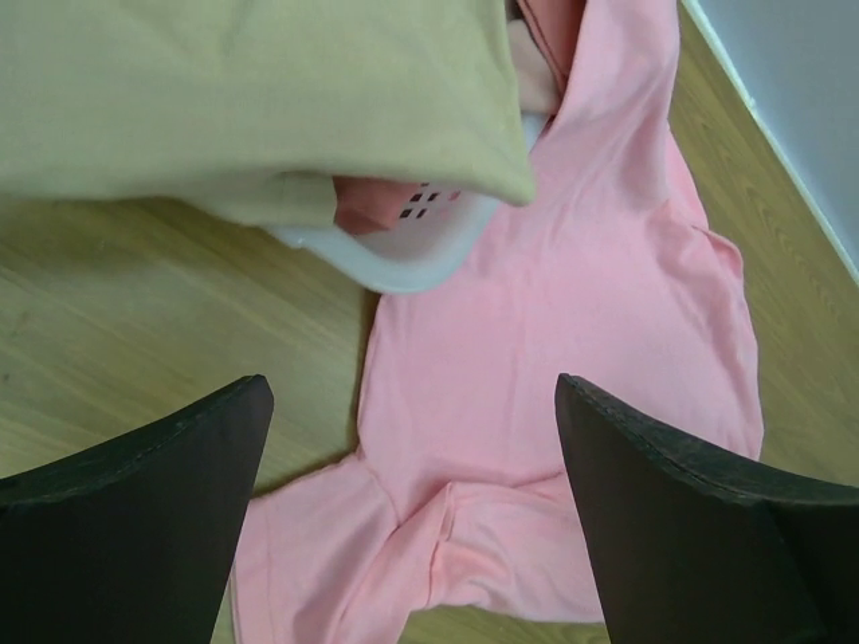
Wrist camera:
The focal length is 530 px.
To bring the tool in line with the pink cloth at (607,285), nudge it right.
Looking down the gripper's axis, the fingertips are behind the pink cloth at (607,285) by 0.215 meters.
